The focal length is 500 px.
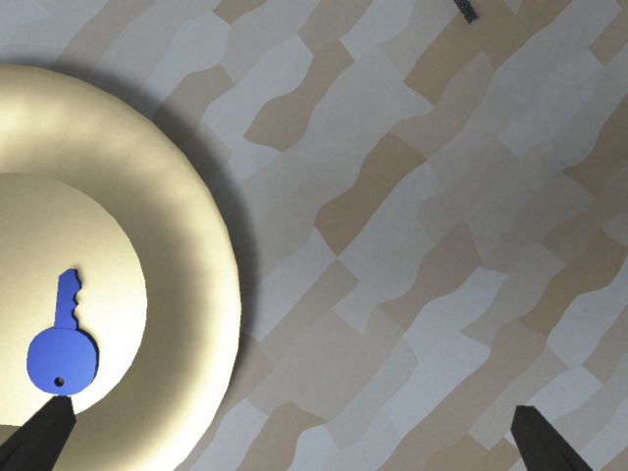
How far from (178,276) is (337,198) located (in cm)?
6.9

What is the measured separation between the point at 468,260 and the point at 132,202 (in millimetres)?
134

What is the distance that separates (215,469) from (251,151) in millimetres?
131

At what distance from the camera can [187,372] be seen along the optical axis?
0.631 ft

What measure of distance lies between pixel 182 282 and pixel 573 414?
0.169 m

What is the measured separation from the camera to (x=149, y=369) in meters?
0.197

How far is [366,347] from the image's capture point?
0.205 m

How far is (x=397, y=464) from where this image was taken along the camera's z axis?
209mm

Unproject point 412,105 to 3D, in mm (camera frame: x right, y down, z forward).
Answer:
(39, -51, 199)

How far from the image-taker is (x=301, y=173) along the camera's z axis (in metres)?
0.200

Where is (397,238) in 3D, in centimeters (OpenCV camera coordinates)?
(3.4, 0.1, 20.3)

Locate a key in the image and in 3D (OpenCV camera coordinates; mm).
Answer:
(64,346), at (-97, 43, 195)

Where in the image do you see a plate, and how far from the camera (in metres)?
(128, 263), 0.197 metres

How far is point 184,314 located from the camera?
192mm

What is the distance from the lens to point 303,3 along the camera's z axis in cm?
19.6

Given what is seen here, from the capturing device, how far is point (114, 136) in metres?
0.185
